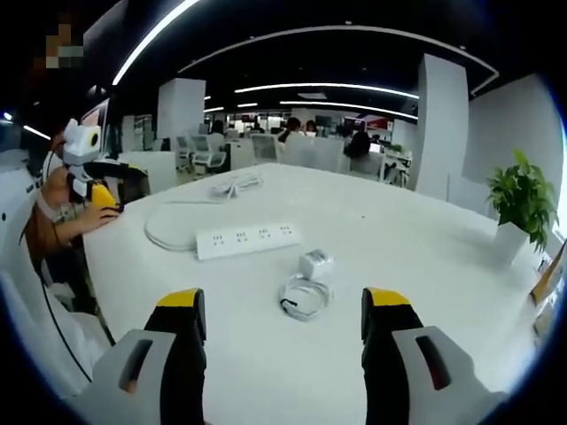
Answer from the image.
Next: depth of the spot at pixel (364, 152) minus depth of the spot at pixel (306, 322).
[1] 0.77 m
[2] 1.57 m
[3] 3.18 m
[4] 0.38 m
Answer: [2] 1.57 m
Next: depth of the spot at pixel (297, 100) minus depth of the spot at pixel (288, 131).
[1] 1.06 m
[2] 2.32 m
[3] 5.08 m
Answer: [2] 2.32 m
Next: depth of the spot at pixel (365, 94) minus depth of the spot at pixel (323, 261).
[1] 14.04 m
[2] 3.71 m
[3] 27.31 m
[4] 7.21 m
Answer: [2] 3.71 m
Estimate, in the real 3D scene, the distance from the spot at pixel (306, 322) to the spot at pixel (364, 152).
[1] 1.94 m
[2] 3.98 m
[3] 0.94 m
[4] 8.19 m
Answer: [1] 1.94 m
